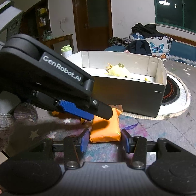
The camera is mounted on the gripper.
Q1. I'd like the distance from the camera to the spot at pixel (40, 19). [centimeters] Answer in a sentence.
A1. The z-distance from the camera to the spot at pixel (40, 19) is 241.2 cm.

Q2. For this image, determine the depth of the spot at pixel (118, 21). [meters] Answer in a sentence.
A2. From where the picture was taken, the spot at pixel (118, 21) is about 1.689 m away.

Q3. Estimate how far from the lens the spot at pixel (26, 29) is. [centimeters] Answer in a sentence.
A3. The spot at pixel (26, 29) sits 287.2 cm from the camera.

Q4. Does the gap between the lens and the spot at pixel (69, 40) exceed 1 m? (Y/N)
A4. Y

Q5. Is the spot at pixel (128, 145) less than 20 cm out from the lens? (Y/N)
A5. Y

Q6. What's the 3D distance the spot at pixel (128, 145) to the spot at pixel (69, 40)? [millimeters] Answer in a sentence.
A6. The straight-line distance between the spot at pixel (128, 145) and the spot at pixel (69, 40) is 2730 mm.

